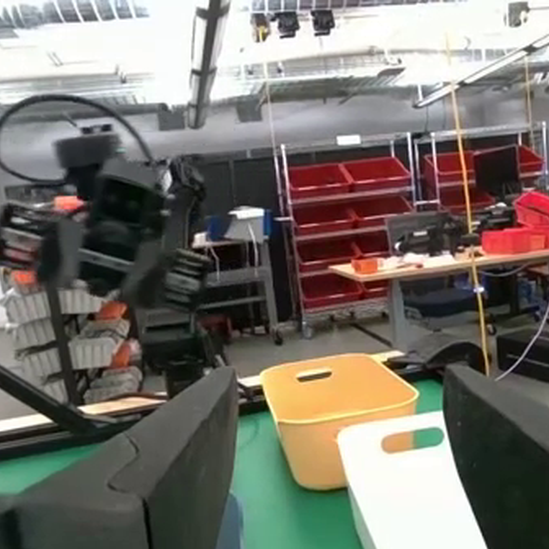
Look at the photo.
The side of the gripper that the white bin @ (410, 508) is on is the right.
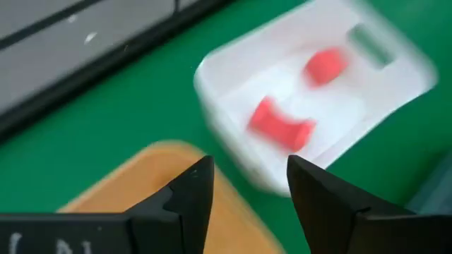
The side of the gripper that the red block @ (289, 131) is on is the right.
